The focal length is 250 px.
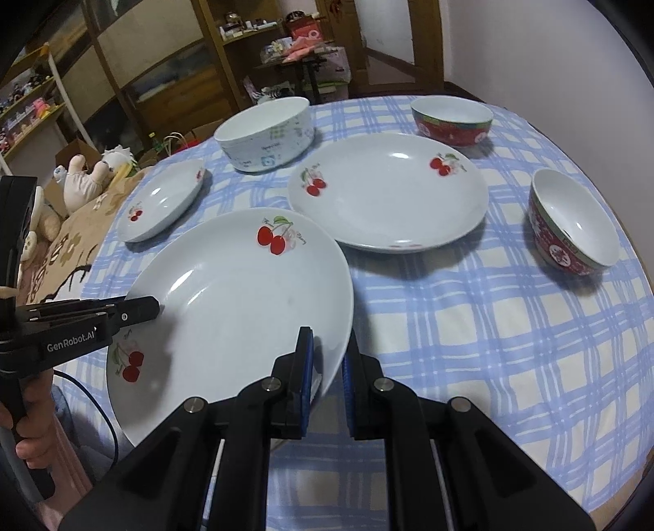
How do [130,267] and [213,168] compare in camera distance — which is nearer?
[130,267]

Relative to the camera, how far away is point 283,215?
0.590ft

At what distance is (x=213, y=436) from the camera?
0.206 feet

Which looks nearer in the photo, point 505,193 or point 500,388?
point 500,388

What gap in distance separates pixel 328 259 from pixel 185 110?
1653 millimetres

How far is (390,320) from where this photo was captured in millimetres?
174

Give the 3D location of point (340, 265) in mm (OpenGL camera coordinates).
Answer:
(8, 3, -136)

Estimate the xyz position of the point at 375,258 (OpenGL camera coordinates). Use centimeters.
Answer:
(3.9, 1.0, -20.3)

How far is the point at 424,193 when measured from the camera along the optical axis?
0.234 metres

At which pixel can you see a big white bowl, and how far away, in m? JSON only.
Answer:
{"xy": [266, 134], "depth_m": 0.276}

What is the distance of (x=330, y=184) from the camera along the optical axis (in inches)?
10.27

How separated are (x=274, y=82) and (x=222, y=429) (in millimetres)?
1741

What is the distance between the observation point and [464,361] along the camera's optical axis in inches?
5.68

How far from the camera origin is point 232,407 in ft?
0.236

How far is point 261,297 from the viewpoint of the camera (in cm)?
17.1

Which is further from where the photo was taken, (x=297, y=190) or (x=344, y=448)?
(x=297, y=190)

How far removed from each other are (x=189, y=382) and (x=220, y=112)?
1551 millimetres

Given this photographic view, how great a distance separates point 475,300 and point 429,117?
209 millimetres

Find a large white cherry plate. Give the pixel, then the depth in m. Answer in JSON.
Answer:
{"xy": [233, 297], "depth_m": 0.176}
